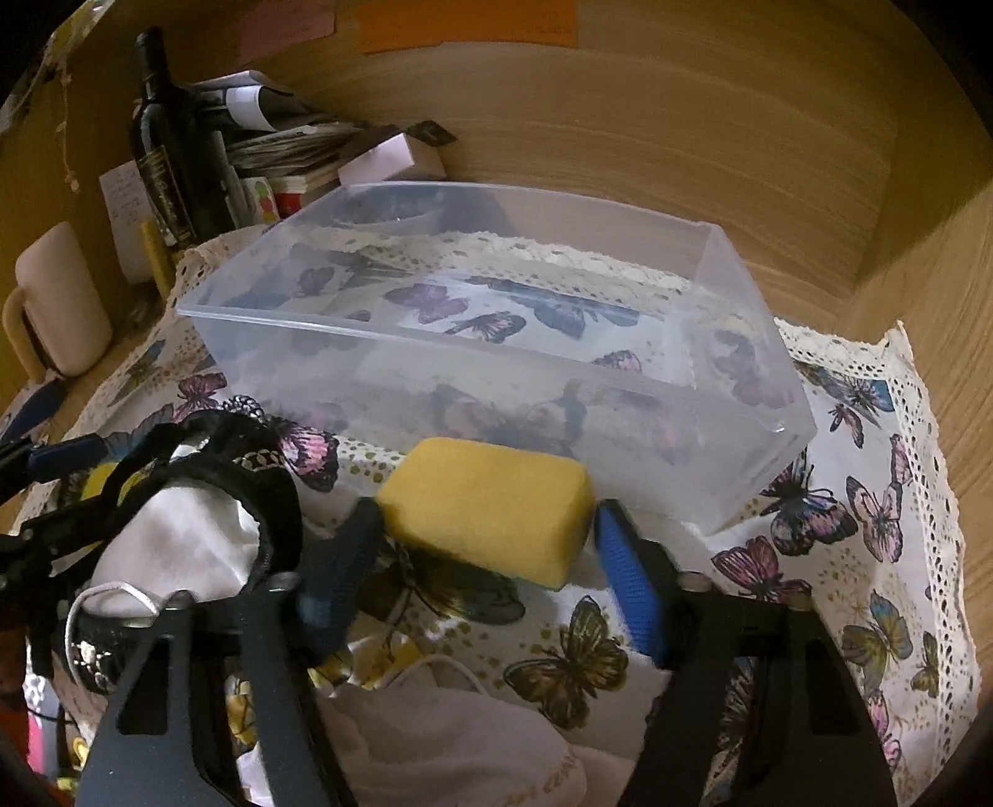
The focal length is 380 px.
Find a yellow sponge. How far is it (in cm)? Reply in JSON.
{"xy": [508, 511], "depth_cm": 9.9}
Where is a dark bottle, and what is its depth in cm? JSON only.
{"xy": [191, 203], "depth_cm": 20.8}
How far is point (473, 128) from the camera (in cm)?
27.8
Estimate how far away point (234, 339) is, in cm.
13.5
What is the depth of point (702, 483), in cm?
12.1
